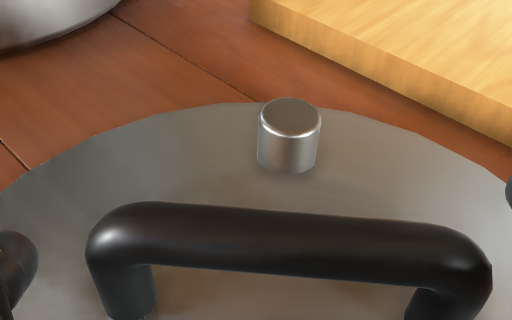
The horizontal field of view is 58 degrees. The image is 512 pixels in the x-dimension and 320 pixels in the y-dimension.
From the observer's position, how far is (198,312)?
13.6cm

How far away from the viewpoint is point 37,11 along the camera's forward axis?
0.951ft

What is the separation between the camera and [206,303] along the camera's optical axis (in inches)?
5.45

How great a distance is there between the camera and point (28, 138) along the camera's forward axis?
0.243 m

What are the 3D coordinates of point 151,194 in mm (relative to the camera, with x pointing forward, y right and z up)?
(173, -39, -13)

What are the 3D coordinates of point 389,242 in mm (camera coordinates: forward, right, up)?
(106, 31, -19)

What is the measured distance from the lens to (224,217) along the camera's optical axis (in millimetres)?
109

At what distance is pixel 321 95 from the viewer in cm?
27.8

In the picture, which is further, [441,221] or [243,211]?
[441,221]

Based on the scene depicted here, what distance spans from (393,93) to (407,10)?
0.071 m

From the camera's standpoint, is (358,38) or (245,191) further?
(358,38)

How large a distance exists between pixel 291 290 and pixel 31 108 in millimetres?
194

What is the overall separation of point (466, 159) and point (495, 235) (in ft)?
0.184

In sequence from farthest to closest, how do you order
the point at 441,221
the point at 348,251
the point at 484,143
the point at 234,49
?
the point at 234,49 > the point at 484,143 > the point at 441,221 > the point at 348,251

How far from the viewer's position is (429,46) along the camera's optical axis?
28.1 cm

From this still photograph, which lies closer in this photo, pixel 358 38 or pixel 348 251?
pixel 348 251

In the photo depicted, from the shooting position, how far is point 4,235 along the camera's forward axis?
0.122 m

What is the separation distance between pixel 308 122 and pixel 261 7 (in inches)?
7.21

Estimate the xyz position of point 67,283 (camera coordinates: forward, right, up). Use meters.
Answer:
(0.146, -0.059, -0.039)

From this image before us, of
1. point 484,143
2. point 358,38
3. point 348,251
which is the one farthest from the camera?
point 358,38

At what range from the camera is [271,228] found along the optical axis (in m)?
0.108

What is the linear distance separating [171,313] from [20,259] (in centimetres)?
4.4

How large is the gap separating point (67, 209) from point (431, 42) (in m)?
0.229
